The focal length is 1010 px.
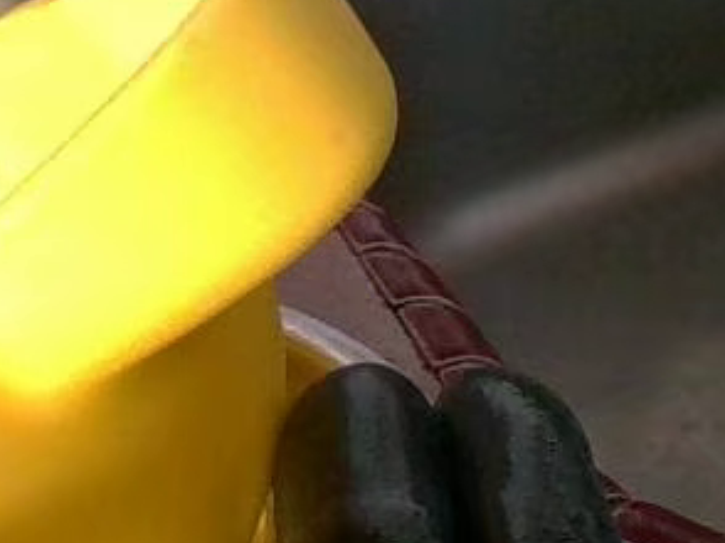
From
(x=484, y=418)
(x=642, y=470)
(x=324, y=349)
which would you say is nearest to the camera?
(x=484, y=418)

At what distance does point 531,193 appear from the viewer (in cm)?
44.5

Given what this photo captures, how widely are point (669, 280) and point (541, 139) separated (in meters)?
0.081

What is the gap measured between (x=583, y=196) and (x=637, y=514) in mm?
334

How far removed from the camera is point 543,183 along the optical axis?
0.446 meters

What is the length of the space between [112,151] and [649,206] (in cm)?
41.4

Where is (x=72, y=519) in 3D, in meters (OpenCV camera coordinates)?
(-0.021, 0.018, 0.070)

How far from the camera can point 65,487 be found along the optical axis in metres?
0.069

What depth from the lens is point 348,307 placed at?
0.200 meters

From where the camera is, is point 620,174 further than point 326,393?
Yes

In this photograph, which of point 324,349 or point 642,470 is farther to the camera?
point 642,470

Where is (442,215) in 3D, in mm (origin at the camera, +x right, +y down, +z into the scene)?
(34, -23, 430)

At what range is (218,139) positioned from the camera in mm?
65

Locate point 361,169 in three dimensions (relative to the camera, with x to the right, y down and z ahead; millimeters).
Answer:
(0, -7, 75)

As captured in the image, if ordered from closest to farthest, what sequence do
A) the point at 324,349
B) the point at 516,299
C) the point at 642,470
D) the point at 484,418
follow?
the point at 484,418 < the point at 324,349 < the point at 642,470 < the point at 516,299

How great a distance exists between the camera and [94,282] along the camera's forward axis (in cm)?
6.2

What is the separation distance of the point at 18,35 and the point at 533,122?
0.314 meters

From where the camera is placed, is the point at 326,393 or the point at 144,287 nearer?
the point at 144,287

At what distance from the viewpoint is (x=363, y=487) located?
2.95 inches

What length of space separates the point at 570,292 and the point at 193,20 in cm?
36.8

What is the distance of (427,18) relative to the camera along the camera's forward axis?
0.391 metres

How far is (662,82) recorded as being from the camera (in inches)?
17.47

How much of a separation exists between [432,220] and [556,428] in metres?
0.344
